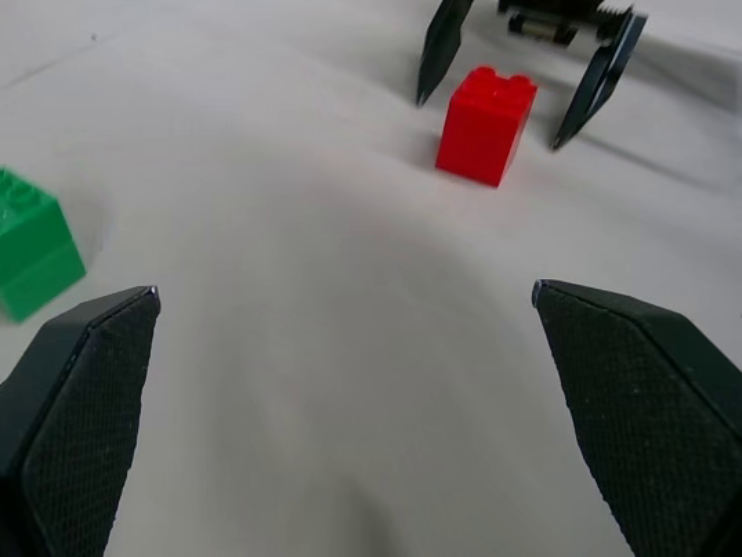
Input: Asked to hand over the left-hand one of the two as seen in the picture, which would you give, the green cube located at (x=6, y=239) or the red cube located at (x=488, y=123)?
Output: The green cube.
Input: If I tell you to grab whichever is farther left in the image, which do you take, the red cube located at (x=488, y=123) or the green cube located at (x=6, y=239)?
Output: The green cube.
